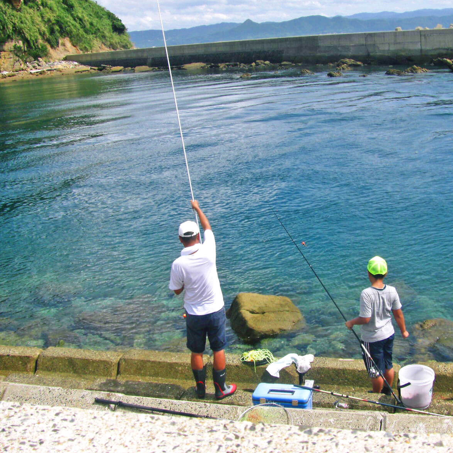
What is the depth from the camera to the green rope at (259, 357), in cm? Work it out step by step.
Edge pixels: (240, 358), (276, 359)
Real size across the view: about 36.9 cm
Apparent size = sqrt((276 - 240)^2 + (359 - 358)^2) = 36 px
Focal length: about 470 px
Depth = focal length * real size / apparent size = 470 * 36.9 / 36 = 481.8 cm
